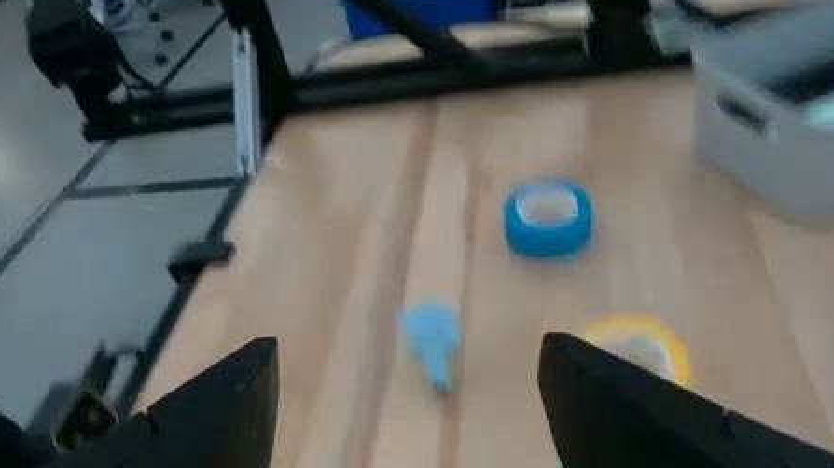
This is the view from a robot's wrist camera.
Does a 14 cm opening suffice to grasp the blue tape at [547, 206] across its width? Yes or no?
Yes
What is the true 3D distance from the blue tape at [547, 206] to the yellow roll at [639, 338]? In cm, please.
It's about 13.3 cm.
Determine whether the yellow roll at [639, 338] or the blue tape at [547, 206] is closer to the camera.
The yellow roll is closer to the camera.
